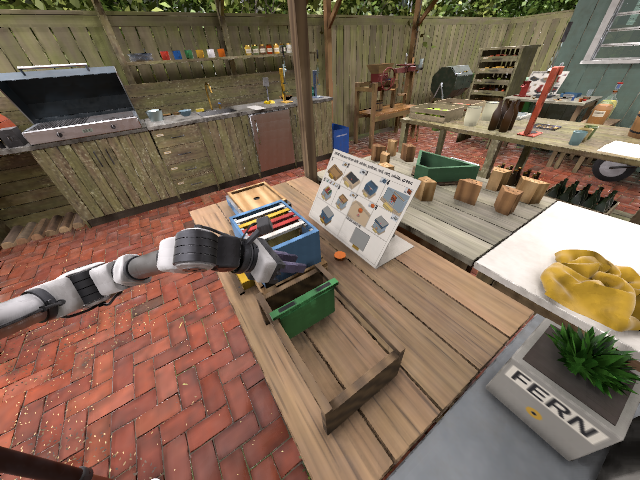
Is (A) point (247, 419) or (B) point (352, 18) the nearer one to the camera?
(A) point (247, 419)

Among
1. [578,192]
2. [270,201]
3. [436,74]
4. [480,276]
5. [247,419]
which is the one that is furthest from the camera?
[436,74]

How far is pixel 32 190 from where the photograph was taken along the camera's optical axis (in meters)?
2.69

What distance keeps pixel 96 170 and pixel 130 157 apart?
1.094 feet

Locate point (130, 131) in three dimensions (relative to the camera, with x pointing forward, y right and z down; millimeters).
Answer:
(2446, -1938, -1110)

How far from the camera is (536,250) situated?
2.677 feet

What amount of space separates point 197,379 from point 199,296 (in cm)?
63.3

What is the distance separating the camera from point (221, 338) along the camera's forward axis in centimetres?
152.2

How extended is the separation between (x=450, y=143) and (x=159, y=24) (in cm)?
453.7

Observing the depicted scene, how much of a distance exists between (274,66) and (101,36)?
77.31 inches

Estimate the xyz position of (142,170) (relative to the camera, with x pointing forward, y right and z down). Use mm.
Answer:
(2673, -1983, -777)

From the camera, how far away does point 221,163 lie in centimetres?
309.9

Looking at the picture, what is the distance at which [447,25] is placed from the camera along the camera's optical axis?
4914 mm

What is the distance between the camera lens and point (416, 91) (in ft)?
17.43

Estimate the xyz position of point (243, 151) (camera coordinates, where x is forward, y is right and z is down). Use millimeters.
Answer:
(3180, -1017, -1177)

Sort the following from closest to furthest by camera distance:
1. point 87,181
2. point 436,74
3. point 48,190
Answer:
point 87,181 < point 48,190 < point 436,74

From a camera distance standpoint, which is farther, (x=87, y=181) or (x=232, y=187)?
(x=232, y=187)

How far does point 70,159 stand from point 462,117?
3930 millimetres

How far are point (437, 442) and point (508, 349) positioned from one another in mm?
282

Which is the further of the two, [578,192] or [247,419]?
[578,192]

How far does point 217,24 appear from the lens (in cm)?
294.8

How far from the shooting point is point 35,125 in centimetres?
230.7

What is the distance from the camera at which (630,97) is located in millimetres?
2931
